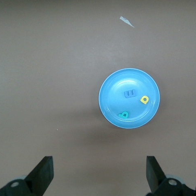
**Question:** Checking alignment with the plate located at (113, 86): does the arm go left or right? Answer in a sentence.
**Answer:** The plate located at (113, 86) lies to the gripper's right.

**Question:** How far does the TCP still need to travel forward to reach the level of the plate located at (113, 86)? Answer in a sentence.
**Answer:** Depth-wise, along the approach, the plate located at (113, 86) lies in front of the fingers by 368 millimeters.

